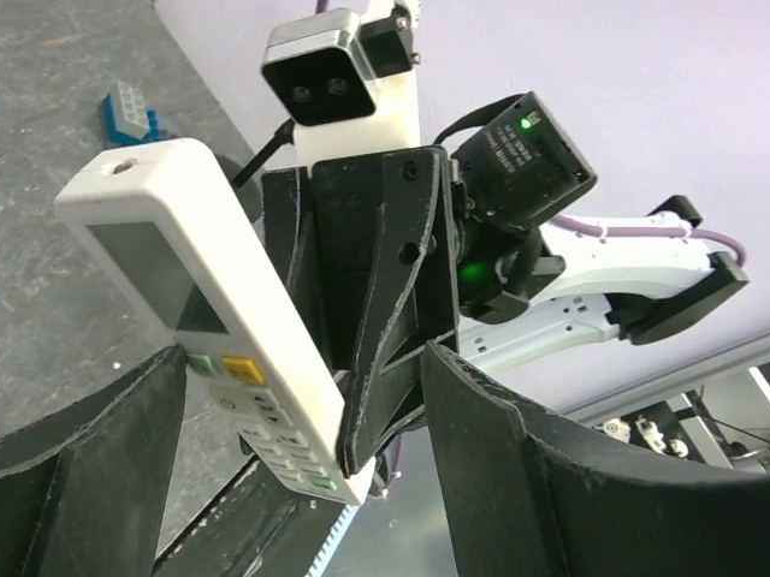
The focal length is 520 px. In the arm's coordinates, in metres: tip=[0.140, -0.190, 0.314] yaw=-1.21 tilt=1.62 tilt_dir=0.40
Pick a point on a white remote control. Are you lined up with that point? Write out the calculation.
White remote control: pixel (148, 209)
Where the gripper would land, going straight down: (303, 356)
Error right in the image ≈ -0.062 m
Error up in the image ≈ -0.008 m (as if seen from straight overhead; perspective puts the point's pixel above the landing spot)
Image right, in the arm's axes = (cos(yaw), sin(yaw)) = (cos(-1.21), sin(-1.21)) = (0.353, -0.936)
Image up, in the arm's axes = (-sin(yaw), cos(yaw)) = (0.936, 0.353)
Move = error right × image right + error up × image up = -0.062 × (0.353, -0.936) + (-0.008) × (0.936, 0.353) = (-0.029, 0.055) m
Goal = tip + move = (0.140, -0.190) + (-0.029, 0.055) = (0.111, -0.135) m
Distance to move = √((-0.029)² + 0.055²) = 0.062 m
Lined up (within 0.02 m)? 0.062 ≥ 0.02, so no
